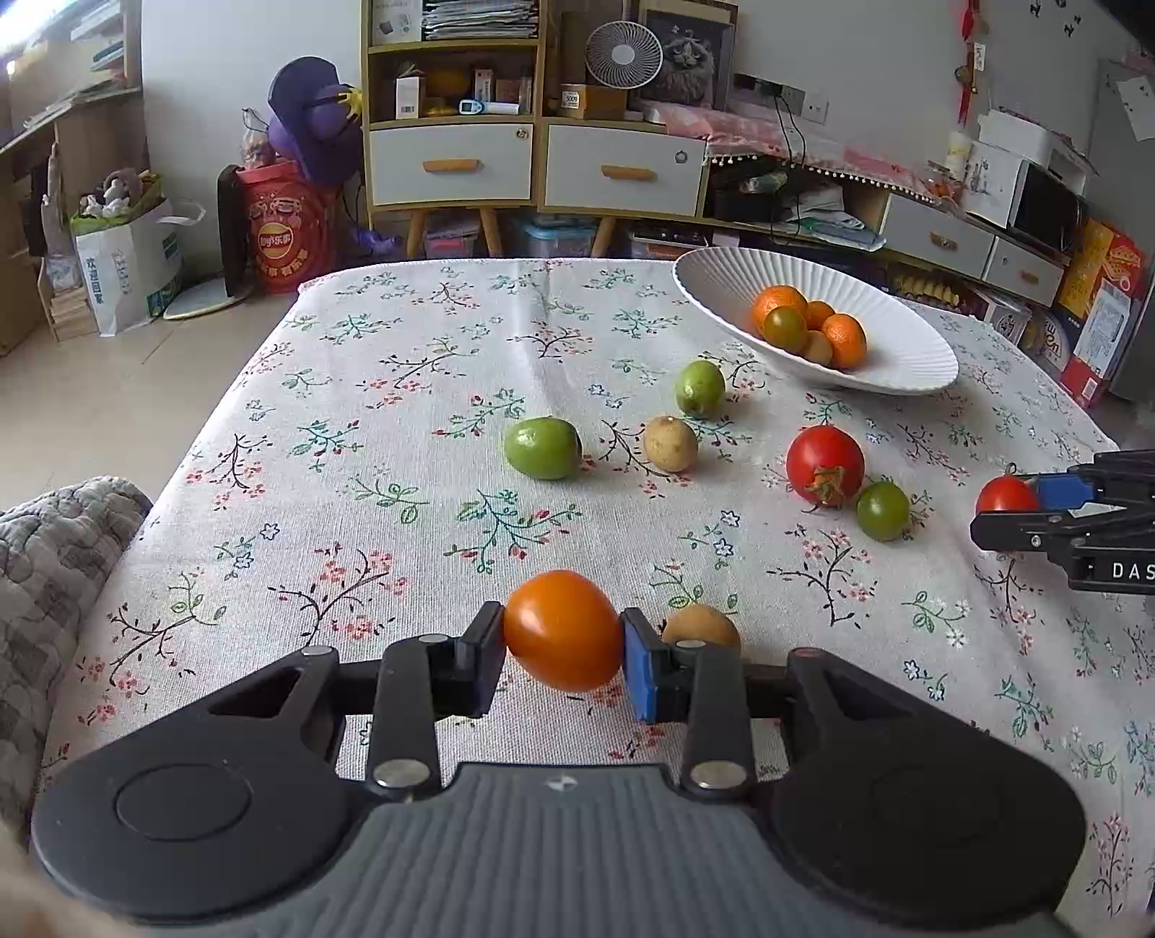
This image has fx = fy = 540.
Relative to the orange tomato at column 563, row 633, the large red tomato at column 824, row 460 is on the right in the image.
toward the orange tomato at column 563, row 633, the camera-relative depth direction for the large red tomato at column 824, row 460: closer
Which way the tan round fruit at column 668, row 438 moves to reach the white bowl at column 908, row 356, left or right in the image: right.
